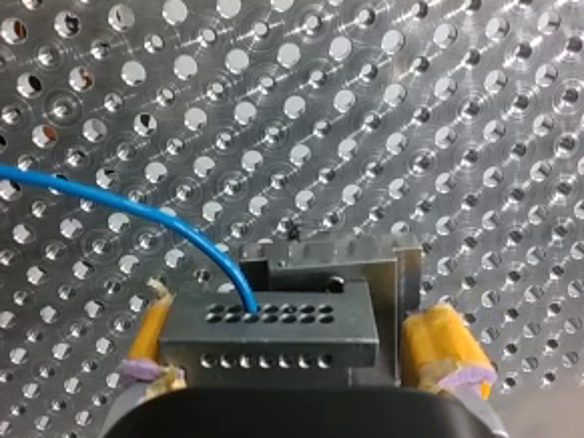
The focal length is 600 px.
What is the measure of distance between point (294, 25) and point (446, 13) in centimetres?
5.8

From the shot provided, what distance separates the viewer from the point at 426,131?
0.250 meters

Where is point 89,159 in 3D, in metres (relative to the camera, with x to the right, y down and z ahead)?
(-0.082, -0.024, 0.247)

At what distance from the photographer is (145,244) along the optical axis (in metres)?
0.264

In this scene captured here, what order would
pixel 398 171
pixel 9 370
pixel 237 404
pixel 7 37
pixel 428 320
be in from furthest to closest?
1. pixel 9 370
2. pixel 398 171
3. pixel 7 37
4. pixel 428 320
5. pixel 237 404

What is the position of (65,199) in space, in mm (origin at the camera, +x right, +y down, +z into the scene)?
(-95, -8, 254)

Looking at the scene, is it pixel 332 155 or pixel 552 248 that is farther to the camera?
pixel 552 248

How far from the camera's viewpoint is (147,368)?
0.373ft

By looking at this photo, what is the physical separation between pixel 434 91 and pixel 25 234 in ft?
0.594

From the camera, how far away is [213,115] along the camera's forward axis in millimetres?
243

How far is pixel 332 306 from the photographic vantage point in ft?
0.396

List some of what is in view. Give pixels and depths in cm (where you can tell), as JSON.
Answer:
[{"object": "dark connector", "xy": [269, 326], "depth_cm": 11.6}, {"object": "cable", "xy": [51, 181]}, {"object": "metal holder", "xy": [340, 262], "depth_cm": 12.8}]

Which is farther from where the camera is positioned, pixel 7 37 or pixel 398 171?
pixel 398 171

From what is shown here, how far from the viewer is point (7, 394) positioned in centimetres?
29.1

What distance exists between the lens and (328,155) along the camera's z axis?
0.825ft

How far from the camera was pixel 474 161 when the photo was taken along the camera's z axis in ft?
0.838

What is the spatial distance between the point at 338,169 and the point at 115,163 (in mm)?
92

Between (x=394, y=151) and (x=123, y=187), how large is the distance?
0.114 metres
